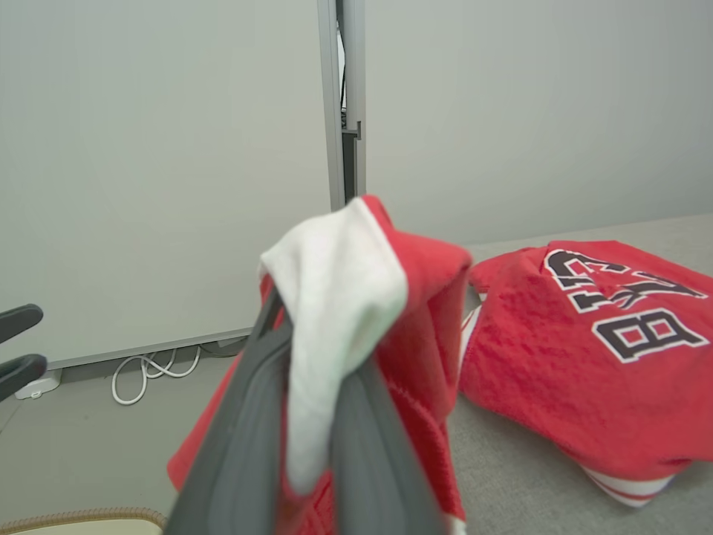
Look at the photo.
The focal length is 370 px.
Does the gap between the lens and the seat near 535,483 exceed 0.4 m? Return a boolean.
False
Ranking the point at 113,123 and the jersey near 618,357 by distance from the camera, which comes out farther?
Looks like the point at 113,123.
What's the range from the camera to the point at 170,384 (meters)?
Looks like 0.769 m.
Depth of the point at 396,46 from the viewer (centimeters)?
That's 63.8 cm.
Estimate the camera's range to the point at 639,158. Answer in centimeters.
Around 88.8 cm.
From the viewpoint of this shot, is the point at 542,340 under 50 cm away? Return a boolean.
True
